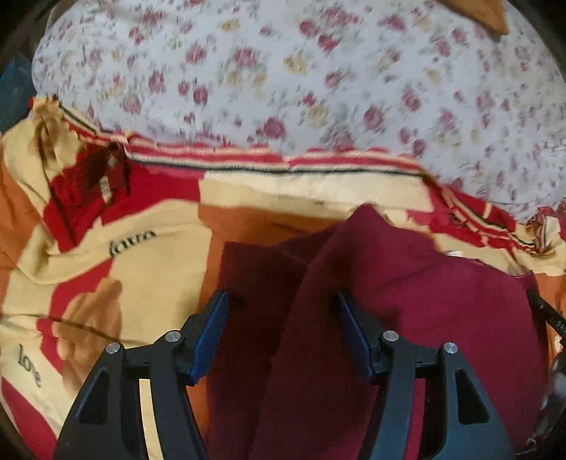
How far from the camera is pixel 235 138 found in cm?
22.1

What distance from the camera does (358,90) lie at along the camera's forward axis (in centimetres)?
18.6

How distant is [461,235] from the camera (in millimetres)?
220

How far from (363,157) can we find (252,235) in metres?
0.152

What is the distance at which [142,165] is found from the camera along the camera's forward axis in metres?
0.205

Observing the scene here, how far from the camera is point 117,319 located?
11.6 centimetres

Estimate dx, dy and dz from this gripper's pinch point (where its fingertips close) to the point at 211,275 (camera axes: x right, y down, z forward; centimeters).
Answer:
(-5.5, -0.6, 2.8)

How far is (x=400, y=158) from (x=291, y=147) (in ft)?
0.421

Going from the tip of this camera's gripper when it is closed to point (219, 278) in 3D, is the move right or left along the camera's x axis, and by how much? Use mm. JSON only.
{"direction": "left", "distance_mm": 47}

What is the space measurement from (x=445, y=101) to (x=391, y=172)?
133 mm

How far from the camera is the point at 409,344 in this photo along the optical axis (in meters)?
0.066

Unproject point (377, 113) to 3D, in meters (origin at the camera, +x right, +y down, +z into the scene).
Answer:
(0.105, -0.138, 0.198)

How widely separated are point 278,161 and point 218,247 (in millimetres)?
110

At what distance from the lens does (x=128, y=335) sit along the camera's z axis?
11.2 cm

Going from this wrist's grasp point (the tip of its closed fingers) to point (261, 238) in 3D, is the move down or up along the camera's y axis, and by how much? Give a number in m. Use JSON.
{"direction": "up", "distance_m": 0.034}

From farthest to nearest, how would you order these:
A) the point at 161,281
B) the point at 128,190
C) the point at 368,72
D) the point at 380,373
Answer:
the point at 128,190, the point at 368,72, the point at 161,281, the point at 380,373

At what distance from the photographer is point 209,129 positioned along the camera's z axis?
0.701 feet

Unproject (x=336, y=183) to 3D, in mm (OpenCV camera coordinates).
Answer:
(57, -58, 222)

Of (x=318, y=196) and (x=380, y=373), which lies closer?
(x=380, y=373)

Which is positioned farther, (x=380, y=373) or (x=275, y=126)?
(x=275, y=126)

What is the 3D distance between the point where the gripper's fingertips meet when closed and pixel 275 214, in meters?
0.094

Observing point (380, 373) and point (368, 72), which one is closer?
point (380, 373)

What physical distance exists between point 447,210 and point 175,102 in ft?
1.188

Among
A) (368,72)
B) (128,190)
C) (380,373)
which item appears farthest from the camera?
(128,190)

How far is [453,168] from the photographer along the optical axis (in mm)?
218

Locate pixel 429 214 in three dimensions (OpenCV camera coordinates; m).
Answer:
(0.179, -0.029, 0.223)

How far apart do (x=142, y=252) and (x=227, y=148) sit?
0.144m
